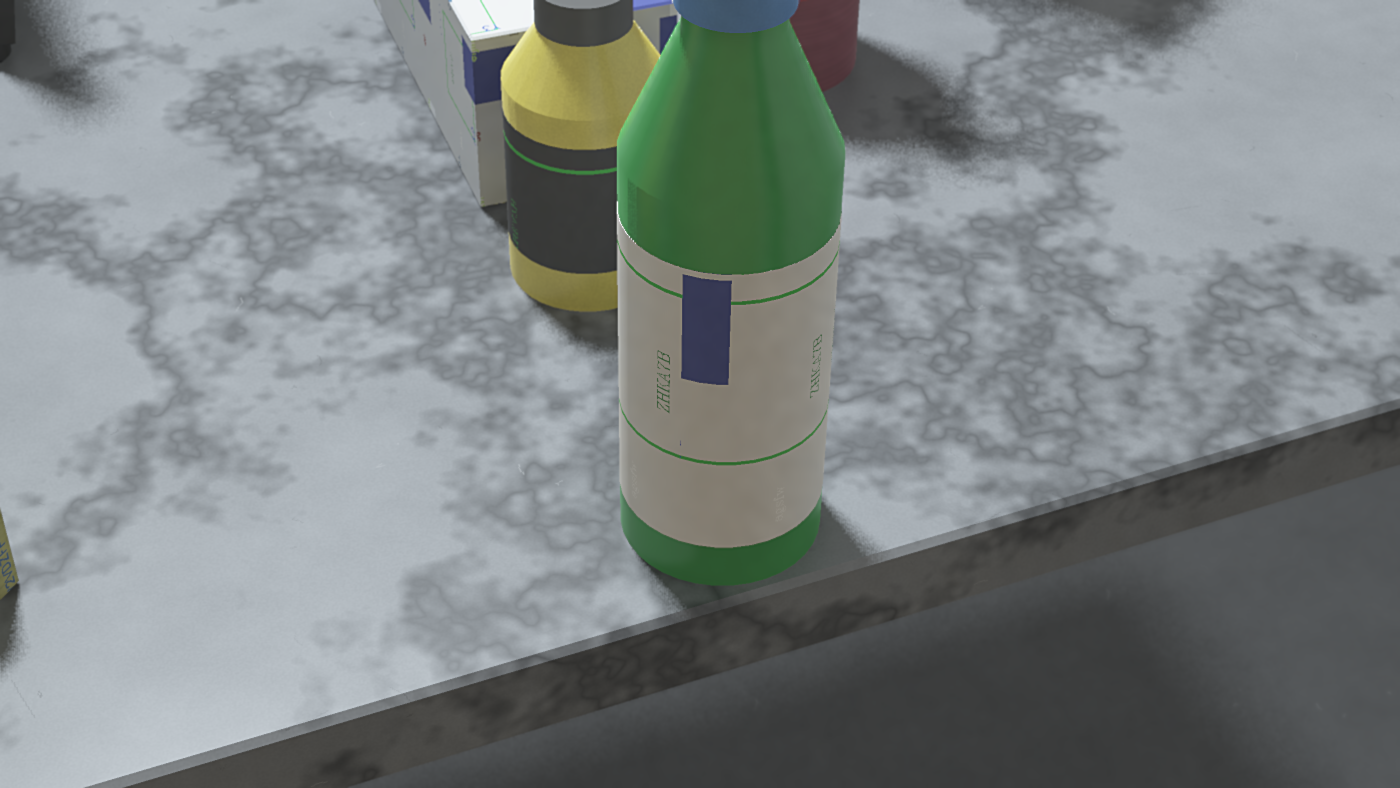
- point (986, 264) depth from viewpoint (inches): 29.2
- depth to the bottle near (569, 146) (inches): 26.7
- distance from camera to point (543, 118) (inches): 26.6
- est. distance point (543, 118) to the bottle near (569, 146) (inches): 0.5
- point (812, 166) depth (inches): 21.7
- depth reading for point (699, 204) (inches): 21.5
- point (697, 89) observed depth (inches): 21.2
